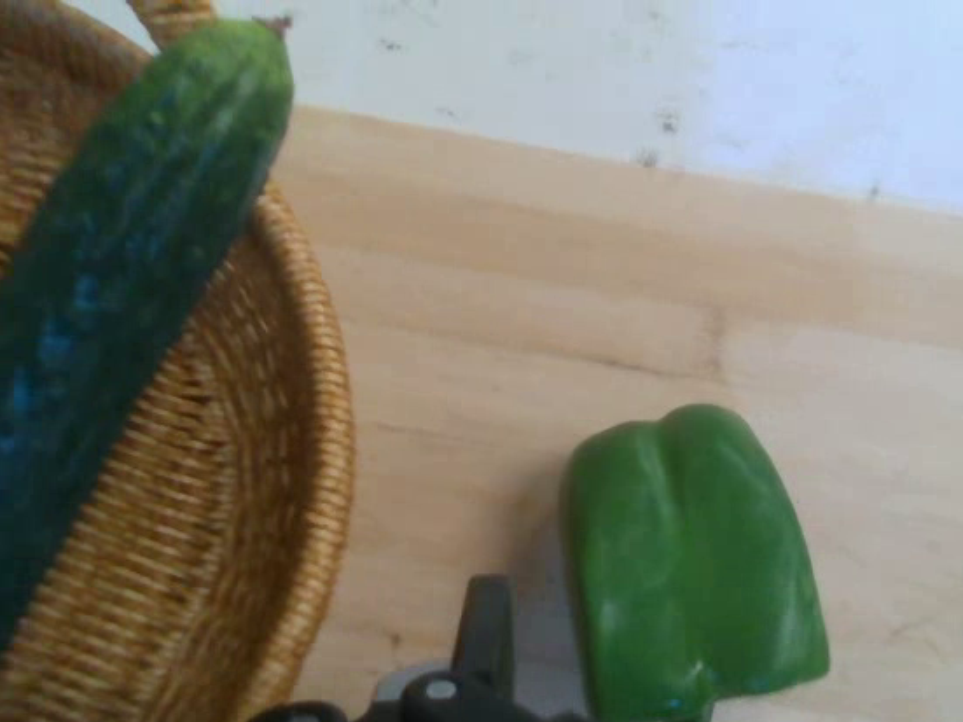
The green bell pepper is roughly 5.7 cm across.
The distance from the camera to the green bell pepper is 25.7 cm.
